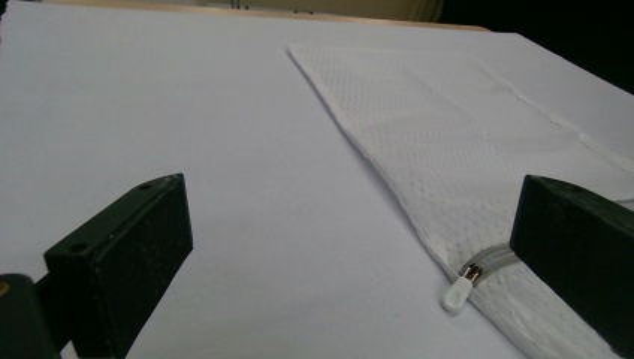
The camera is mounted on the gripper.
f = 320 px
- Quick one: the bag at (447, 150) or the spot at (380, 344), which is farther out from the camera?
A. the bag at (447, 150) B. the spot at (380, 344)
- A
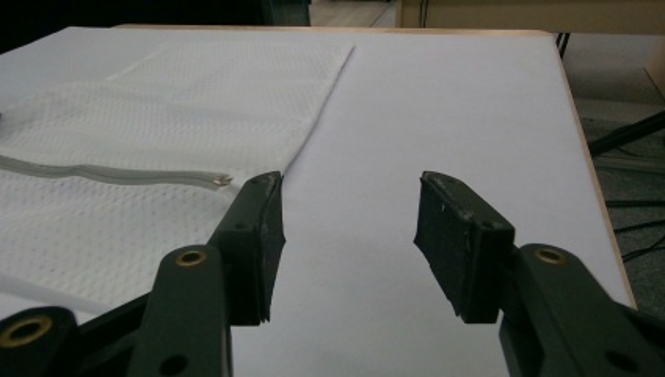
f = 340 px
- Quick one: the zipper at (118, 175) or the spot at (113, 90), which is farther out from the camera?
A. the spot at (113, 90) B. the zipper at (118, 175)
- A
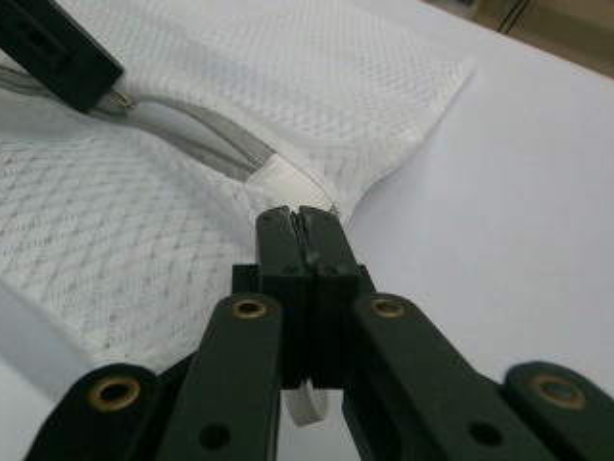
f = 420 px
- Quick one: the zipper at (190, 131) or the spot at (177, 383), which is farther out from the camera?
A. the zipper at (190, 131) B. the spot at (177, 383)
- A
